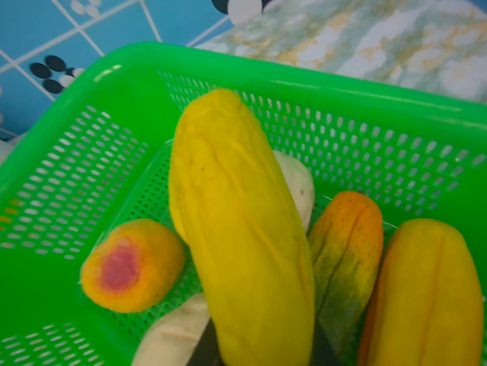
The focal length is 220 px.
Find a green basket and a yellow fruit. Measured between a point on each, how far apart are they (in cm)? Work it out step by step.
Green basket: pixel (463, 163), depth ≈ 13.0 cm
Yellow fruit: pixel (131, 269), depth ≈ 16.0 cm
Gap in the image plane ≈ 22.0 cm
Depth gap = 16.0 - 13.0 = 3.0 cm
Straight-line distance = √(gap in the image plane² + depth gap²) = √(22.0² + 3.0²) = 22.2 cm
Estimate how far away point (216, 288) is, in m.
0.06
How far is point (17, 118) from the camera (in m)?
0.39
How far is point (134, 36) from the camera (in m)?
0.35
